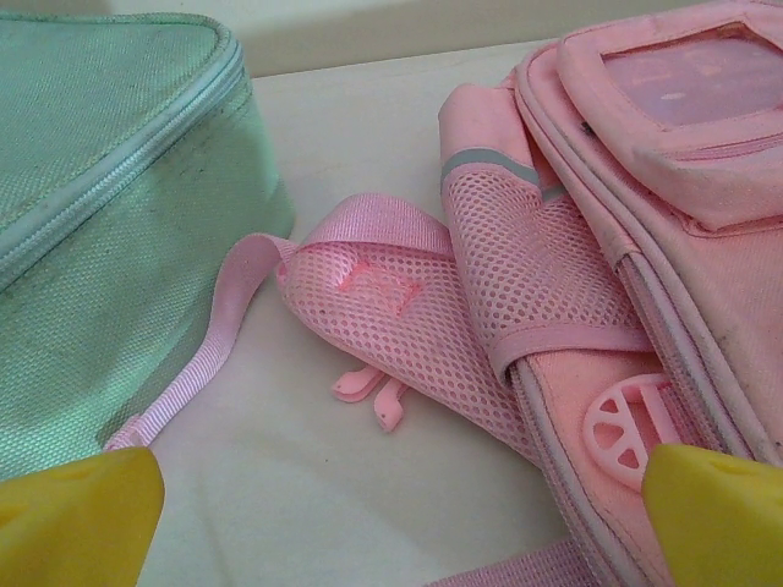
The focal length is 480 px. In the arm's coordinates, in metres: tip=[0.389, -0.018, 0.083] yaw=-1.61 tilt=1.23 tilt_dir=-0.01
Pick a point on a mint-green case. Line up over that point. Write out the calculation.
Mint-green case: pixel (110, 184)
Spot straight below the gripper: (420, 561)
Gap right in the image ~ -0.084 m
Gap up in the image ~ 0.082 m
Image right, in the arm's axes = (cos(yaw), sin(yaw)) = (cos(-1.61), sin(-1.61)) = (-0.039, -0.999)
Image up, in the arm's axes = (-sin(yaw), cos(yaw)) = (0.999, -0.039)
Move = gap right * image right + gap up * image up = -0.084 * (-0.039, -0.999) + 0.082 * (0.999, -0.039) = (0.085, 0.081) m
Goal = tip + move = (0.389, -0.018) + (0.085, 0.081) = (0.474, 0.063) m
Distance to move = sqrt(0.085**2 + 0.081**2) = 0.117 m
Already lined up (within 0.02 m)? 0.117 >= 0.02, so no
